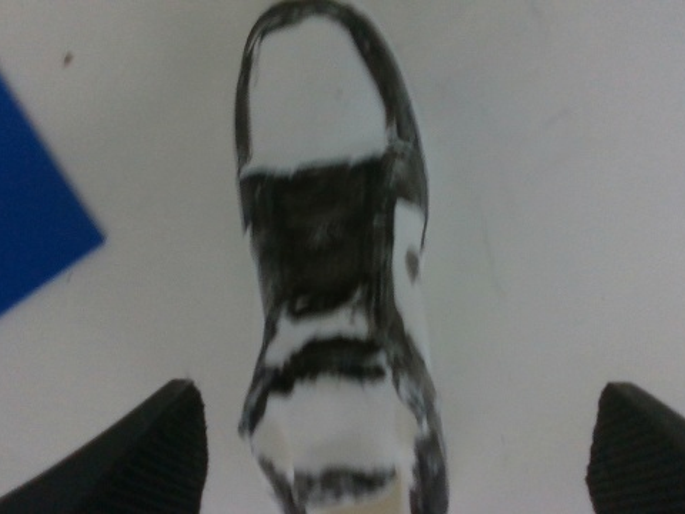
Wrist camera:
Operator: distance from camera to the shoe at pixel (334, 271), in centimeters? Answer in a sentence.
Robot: In camera coordinates, the shoe at pixel (334, 271) has a depth of 15.1 centimeters.
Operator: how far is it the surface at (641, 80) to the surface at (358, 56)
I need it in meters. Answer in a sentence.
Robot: distance from the surface at (641, 80) to the surface at (358, 56) is roughly 0.087 meters
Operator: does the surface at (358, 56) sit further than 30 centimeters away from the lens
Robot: No
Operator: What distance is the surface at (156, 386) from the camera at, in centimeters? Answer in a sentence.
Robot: The distance between the lens and the surface at (156, 386) is 21.3 centimeters.
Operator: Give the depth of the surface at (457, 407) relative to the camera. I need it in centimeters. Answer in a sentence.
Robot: In camera coordinates, the surface at (457, 407) has a depth of 20.1 centimeters.
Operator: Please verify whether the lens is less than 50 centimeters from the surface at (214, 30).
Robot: Yes
